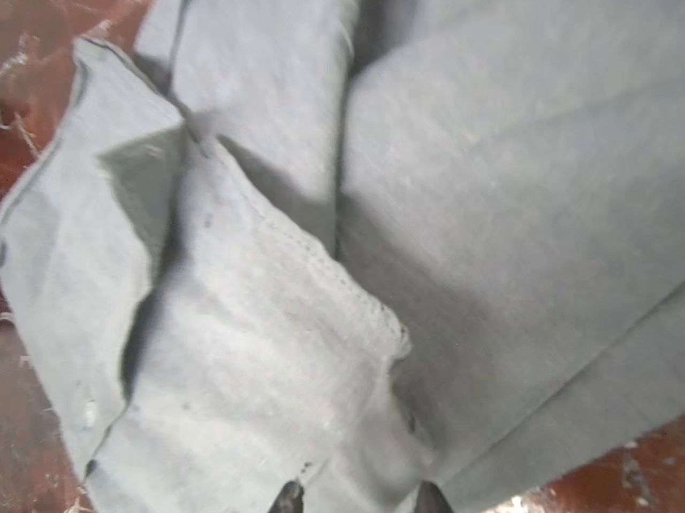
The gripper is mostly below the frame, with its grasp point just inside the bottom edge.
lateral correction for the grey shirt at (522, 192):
right
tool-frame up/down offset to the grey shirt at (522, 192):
up 66 mm
